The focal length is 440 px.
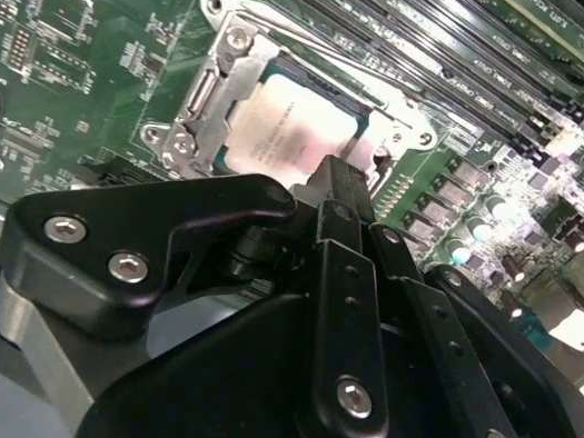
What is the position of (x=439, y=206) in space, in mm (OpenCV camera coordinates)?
(63, -5, 185)

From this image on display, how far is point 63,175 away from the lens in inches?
7.46

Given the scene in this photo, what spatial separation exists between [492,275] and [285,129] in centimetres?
12.5

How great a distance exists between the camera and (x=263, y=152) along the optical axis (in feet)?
0.57

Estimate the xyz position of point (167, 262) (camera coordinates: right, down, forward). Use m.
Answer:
(-0.021, 0.007, 0.076)

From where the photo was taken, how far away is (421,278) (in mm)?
111

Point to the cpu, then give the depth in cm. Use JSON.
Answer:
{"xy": [293, 125], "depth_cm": 16.6}

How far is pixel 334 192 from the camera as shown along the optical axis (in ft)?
0.45

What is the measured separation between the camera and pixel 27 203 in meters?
0.07

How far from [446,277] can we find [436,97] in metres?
0.08

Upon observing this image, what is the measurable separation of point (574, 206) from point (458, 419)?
158 millimetres

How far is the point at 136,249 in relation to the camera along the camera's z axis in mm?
74

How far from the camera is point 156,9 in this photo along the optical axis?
156 millimetres

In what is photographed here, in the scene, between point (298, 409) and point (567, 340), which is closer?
point (298, 409)

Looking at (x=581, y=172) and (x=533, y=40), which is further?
(x=581, y=172)

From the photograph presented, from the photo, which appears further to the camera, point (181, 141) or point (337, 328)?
point (181, 141)

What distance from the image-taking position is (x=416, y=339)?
0.09 meters

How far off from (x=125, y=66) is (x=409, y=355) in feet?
0.47

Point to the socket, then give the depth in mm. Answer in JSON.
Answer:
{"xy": [215, 87], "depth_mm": 163}
